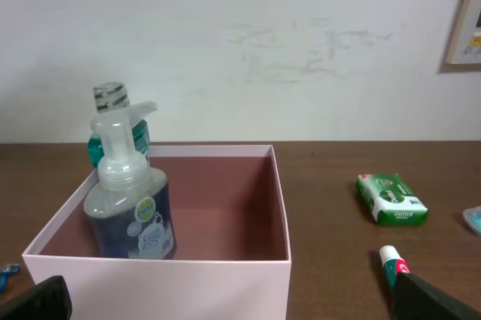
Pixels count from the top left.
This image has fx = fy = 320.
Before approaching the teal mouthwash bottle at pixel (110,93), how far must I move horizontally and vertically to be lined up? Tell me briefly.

0.107 m to the left and 0.018 m up, roughly.

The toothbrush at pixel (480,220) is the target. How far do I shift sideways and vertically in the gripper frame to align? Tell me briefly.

It's 0.299 m to the right and 0.129 m down.

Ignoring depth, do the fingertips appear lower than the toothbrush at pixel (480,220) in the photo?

Yes.

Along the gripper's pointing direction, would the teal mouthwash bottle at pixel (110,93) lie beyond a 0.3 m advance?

no

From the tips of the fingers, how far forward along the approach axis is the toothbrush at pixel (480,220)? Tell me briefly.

Approximately 0.246 m.

